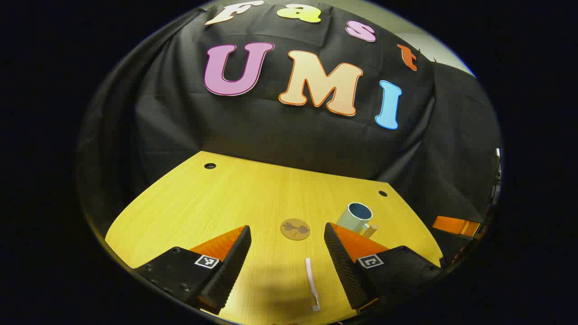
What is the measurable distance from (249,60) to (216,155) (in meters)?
0.531

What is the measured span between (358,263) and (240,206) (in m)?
0.383

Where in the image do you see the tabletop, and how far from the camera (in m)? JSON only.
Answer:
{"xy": [217, 202], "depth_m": 0.375}

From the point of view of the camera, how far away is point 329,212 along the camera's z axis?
444 millimetres

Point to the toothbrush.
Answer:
[311,283]

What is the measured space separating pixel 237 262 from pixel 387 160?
908mm

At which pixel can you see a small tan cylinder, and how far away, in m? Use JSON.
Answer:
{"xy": [369, 230], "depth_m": 0.261}

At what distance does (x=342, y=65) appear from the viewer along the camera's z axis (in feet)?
1.512

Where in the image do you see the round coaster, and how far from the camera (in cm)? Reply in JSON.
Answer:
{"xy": [295, 228], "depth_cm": 35.5}

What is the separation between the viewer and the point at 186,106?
1.660 feet

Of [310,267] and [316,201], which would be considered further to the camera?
[316,201]

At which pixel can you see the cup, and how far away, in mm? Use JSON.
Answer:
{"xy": [355, 217], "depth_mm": 291}

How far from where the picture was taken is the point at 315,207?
457 mm

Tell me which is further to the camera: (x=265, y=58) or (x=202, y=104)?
(x=202, y=104)

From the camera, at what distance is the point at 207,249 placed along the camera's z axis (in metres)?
0.076

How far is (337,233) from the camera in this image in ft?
0.376

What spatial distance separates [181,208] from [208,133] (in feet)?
1.452

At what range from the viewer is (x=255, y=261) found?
0.780 ft

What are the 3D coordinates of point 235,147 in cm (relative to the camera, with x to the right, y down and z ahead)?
(-26.6, -10.5, 65.4)

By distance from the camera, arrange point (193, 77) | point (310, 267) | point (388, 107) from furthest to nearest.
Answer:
point (388, 107) → point (193, 77) → point (310, 267)

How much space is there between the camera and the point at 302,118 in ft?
1.954

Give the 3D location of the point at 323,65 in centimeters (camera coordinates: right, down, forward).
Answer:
(14.0, -49.2, 46.2)
